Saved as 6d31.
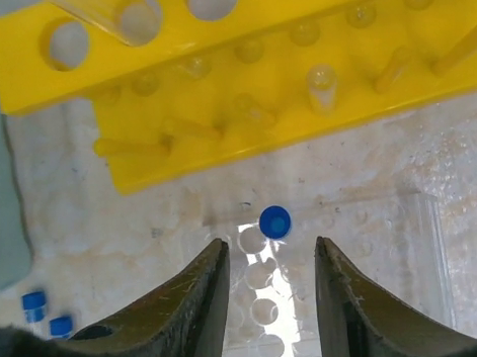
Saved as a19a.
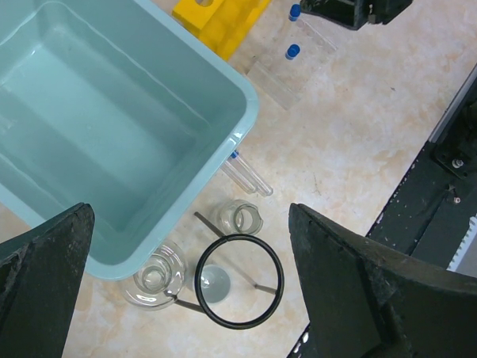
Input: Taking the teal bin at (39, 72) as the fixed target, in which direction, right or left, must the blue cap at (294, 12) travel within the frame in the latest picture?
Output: left
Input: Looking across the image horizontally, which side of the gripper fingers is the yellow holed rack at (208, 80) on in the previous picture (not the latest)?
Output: left
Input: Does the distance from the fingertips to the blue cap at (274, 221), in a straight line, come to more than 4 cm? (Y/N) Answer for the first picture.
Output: N
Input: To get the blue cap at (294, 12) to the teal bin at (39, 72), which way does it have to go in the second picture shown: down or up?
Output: down
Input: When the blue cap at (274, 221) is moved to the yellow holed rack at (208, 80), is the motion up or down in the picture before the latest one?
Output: up
